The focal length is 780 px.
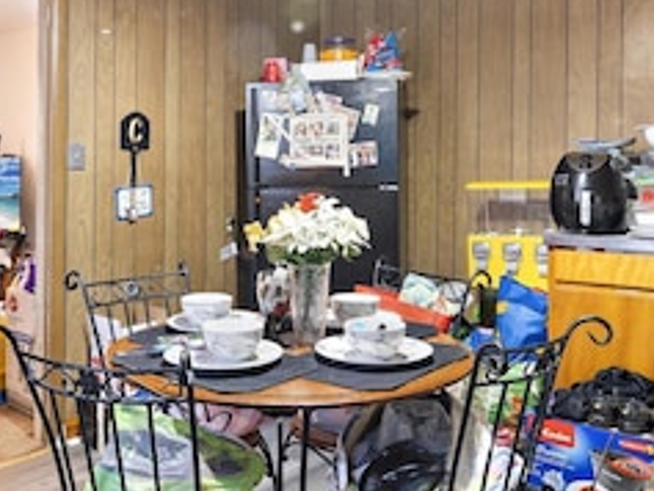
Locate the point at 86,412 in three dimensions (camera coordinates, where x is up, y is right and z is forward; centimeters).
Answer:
(-37, -54, 174)

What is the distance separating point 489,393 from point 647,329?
1524 millimetres

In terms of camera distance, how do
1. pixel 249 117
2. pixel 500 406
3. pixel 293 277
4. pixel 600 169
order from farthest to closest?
pixel 249 117, pixel 600 169, pixel 293 277, pixel 500 406

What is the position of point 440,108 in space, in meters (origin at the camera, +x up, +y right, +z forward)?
(0.76, 0.60, 4.30)

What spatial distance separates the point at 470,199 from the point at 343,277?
2.81 ft

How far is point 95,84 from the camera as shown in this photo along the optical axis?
3.52 m

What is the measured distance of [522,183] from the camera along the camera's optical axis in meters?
3.85

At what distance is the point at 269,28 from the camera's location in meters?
4.41

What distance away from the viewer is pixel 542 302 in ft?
11.9

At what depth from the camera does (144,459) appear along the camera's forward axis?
5.16 ft

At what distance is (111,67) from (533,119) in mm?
2093

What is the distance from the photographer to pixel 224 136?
4204 millimetres

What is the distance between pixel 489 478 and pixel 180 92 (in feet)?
8.96

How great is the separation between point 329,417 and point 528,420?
2.15 feet

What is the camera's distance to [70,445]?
3.58 metres

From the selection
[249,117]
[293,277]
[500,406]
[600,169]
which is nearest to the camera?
[500,406]

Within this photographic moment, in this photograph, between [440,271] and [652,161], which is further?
[440,271]

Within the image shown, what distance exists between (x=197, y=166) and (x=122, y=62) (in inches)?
27.5

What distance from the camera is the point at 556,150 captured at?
3938mm

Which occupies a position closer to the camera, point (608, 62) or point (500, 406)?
point (500, 406)

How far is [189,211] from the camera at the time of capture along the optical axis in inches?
159

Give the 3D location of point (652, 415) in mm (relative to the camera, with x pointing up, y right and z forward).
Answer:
(-588, 1141, 2986)
